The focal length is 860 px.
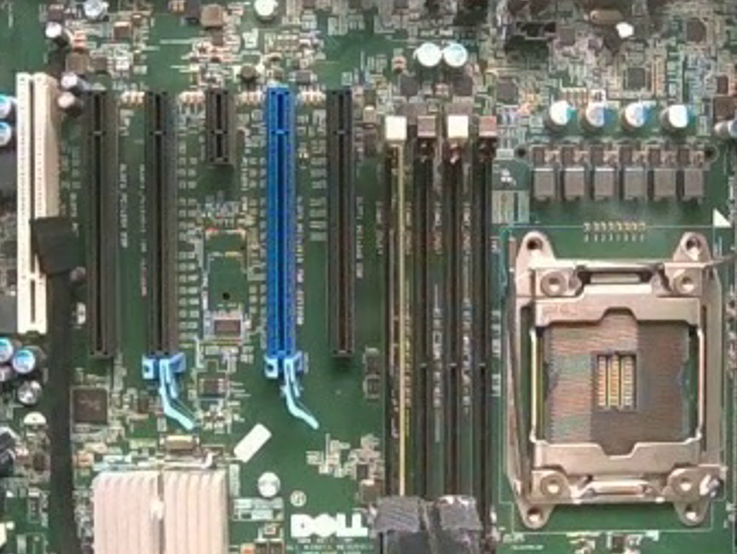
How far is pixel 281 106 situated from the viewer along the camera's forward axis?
291mm

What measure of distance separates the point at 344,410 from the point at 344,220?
0.07 m

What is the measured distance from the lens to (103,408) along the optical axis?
0.30 metres

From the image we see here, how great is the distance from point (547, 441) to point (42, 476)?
0.580ft

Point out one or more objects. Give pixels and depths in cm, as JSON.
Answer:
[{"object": "open processor socket", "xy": [609, 373], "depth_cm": 30.2}]

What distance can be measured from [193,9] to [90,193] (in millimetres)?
72

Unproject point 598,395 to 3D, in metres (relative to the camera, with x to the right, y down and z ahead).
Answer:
(0.080, 0.041, 0.302)

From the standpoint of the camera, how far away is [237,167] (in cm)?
29.9

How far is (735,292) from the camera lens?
12.02 inches

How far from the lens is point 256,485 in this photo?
305mm

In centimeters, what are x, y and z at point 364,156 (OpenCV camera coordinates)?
(-0.2, -4.2, 29.9)

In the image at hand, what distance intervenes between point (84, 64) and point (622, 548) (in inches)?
9.97

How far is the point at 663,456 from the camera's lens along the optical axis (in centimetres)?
30.1

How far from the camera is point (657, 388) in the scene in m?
0.30

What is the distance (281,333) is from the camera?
29.6 cm
